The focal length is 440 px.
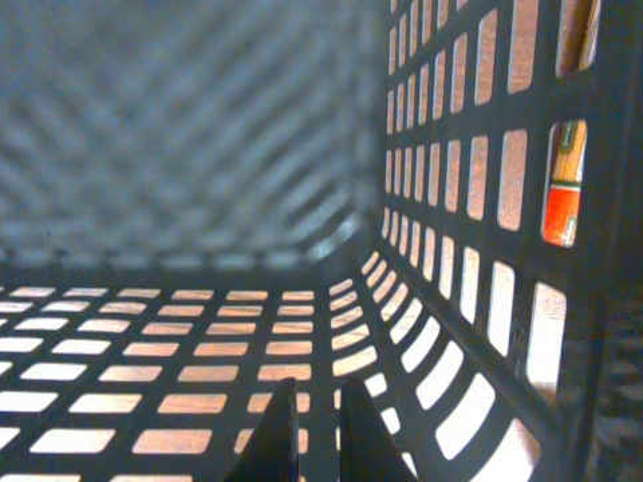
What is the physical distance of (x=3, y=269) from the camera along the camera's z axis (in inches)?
12.34

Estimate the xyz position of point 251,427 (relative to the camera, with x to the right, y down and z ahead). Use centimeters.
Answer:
(-2.7, 7.1, 16.5)

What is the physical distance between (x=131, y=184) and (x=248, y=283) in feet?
0.345

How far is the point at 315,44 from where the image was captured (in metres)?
0.279

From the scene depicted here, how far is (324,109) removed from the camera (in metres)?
0.287

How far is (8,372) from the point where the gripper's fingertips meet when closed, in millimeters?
178

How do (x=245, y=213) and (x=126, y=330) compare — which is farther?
(x=245, y=213)

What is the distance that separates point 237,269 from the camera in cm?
30.8

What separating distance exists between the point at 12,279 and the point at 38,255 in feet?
0.088

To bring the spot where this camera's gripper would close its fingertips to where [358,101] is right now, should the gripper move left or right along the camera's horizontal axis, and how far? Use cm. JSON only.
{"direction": "right", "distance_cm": 2.3}

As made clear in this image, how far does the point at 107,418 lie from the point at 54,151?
0.208m

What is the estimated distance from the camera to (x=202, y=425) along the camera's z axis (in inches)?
6.58

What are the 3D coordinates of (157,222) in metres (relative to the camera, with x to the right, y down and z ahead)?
(-0.114, -0.013, 0.304)

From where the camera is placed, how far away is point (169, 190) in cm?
30.0

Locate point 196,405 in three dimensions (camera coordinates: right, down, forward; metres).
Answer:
(-0.051, 0.067, 0.179)

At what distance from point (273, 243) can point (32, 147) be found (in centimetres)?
17.7

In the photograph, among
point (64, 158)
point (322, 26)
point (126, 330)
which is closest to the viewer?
point (126, 330)

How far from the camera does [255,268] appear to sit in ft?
1.009

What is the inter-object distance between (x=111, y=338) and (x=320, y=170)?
16.2 centimetres

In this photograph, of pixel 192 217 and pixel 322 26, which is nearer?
pixel 322 26

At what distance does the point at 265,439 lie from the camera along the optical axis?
0.219ft

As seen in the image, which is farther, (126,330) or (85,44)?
(85,44)

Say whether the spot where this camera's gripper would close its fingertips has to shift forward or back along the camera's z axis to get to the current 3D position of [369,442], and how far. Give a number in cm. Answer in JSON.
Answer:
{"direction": "back", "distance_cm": 2.9}

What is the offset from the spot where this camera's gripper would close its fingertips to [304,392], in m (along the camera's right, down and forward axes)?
(-0.008, 0.032, 0.095)

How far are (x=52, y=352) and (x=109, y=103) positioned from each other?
0.165 metres

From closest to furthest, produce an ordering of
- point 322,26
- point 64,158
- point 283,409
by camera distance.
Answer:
point 283,409, point 322,26, point 64,158

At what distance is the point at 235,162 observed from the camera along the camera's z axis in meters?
0.295
